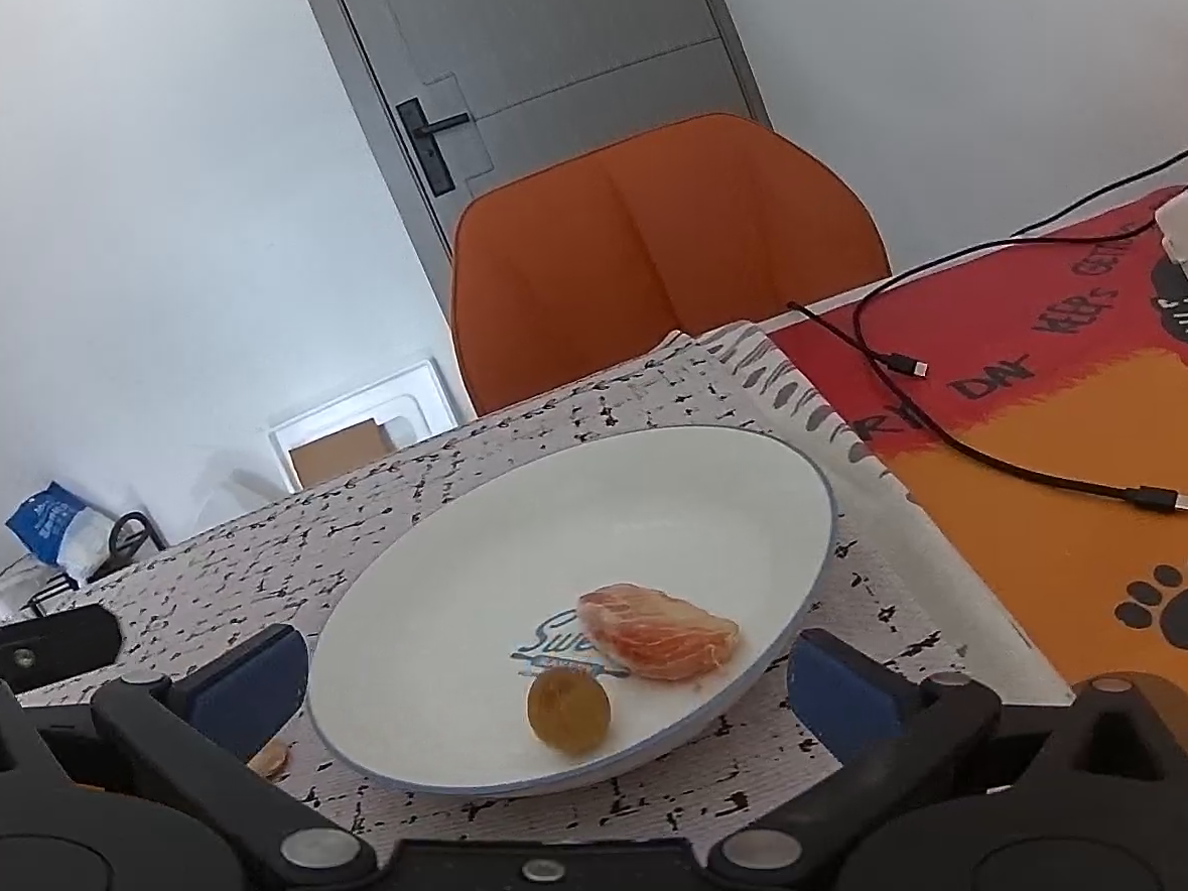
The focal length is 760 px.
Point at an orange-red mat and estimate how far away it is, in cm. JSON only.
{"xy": [1060, 542], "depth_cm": 22.8}
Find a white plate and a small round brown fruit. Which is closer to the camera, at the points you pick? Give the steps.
White plate: pixel (724, 483), depth ≈ 30.7 cm
Small round brown fruit: pixel (568, 710), depth ≈ 22.5 cm
Comparison: 22.5 < 30.7
Closer to the camera: small round brown fruit
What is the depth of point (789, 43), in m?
1.294
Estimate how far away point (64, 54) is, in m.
1.442
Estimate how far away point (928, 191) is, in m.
1.055
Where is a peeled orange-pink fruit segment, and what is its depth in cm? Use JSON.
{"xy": [659, 631], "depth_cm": 24.0}
